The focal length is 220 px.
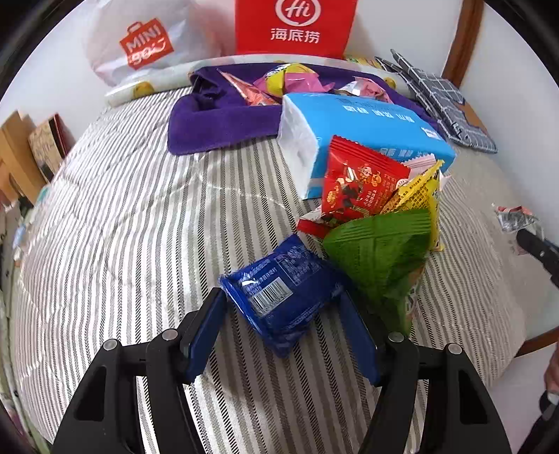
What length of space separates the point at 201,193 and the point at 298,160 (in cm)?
8.2

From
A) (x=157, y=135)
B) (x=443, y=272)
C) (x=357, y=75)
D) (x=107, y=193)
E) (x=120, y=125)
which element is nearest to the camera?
(x=443, y=272)

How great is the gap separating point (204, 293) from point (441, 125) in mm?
487

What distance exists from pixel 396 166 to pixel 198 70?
331mm

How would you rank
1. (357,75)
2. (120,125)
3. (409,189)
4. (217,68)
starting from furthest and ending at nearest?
(357,75) > (217,68) > (120,125) > (409,189)

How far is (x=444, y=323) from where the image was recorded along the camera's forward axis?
0.115m

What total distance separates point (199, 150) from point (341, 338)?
19.9 centimetres

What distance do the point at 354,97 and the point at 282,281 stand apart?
17.9cm

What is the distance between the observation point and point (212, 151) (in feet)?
0.647

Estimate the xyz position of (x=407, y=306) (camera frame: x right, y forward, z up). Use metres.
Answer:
(0.073, 0.102, -0.045)

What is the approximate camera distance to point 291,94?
16.5 centimetres

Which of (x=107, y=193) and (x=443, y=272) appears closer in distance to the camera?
(x=443, y=272)

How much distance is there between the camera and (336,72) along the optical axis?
1.070 ft

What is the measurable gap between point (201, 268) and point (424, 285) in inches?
6.34

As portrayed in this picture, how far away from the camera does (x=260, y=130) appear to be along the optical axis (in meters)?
0.197

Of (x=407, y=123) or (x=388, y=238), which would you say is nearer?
(x=388, y=238)

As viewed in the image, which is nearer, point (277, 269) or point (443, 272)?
point (277, 269)

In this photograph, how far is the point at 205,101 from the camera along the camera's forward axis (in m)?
0.211

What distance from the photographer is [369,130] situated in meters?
0.135

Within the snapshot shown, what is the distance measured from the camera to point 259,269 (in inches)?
4.63

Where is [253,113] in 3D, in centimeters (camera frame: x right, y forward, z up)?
(-2.5, 18.2, 10.6)

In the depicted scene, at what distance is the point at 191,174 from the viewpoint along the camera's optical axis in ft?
0.589

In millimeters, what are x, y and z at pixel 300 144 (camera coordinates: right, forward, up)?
(15, 151, 61)
